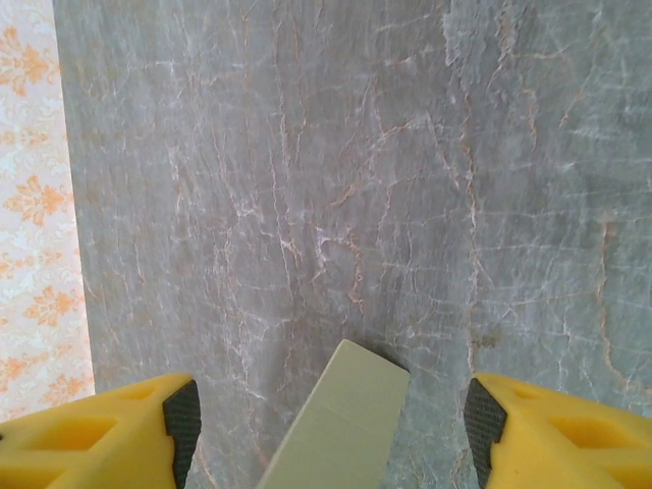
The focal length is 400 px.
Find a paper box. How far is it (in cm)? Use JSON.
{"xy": [341, 433], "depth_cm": 16.7}
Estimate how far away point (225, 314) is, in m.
0.314
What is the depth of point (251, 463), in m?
0.342
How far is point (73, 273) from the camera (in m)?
0.505
